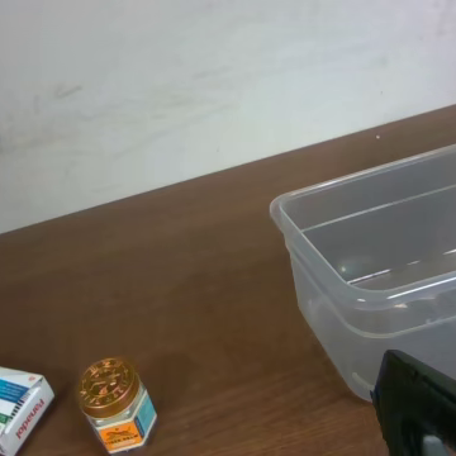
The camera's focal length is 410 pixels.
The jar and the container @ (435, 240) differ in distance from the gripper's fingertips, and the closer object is the jar.
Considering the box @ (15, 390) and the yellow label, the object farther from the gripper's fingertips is the box.
